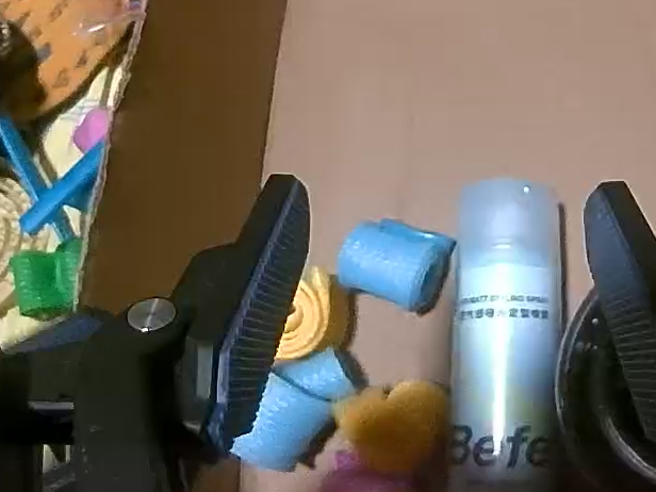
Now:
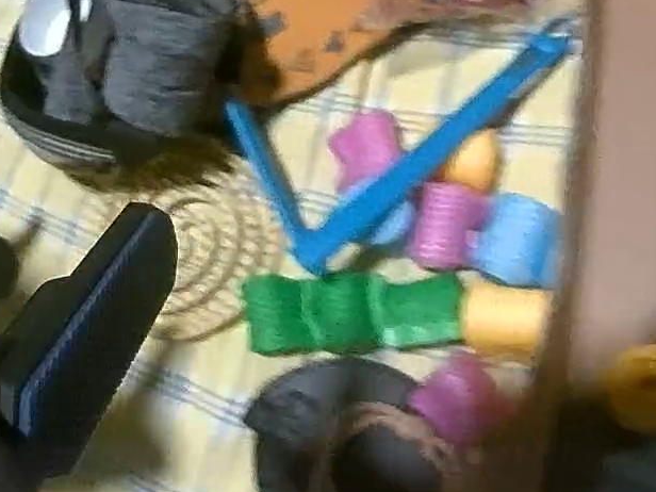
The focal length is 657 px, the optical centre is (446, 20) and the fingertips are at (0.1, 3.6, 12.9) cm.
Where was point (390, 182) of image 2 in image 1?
[90, 161]
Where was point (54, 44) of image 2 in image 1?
out of view
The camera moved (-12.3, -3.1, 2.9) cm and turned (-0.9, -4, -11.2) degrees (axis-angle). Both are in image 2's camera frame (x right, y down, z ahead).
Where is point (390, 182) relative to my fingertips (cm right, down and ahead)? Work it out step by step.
Same point in image 1: (90, 161)
Lens distortion: too large to triangulate
Depth ~ 22.8 cm
Right of the camera ~ -2.0 cm
Down from the camera ~ 5.8 cm
Offset = (right, down, depth) - fingertips = (-2.0, 5.8, 22.8) - (0.1, 3.6, 12.9) = (-2.1, 2.2, 9.9) cm
Between the fingers? no
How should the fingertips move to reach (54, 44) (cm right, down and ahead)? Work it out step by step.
Same point in image 1: out of view, so can't triangulate
Depth ~ 27.1 cm
Right of the camera ~ -18.5 cm
Down from the camera ~ 1.1 cm
Offset = (right, down, depth) - fingertips = (-18.5, 1.1, 27.1) - (0.1, 3.6, 12.9) = (-18.6, -2.5, 14.2) cm
Between the fingers? no
